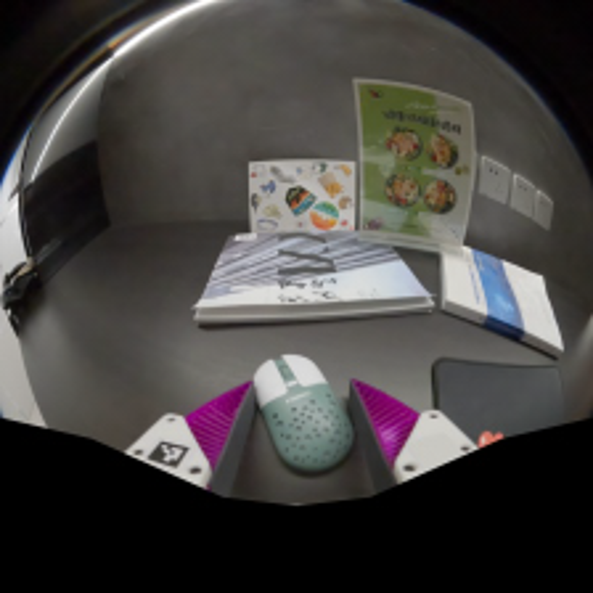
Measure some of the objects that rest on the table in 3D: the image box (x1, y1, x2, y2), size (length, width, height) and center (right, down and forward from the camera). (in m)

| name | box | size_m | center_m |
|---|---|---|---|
| green computer mouse | [254, 355, 355, 474] | [0.089, 0.051, 0.049] | [0.004, 0.090, 0.154] |

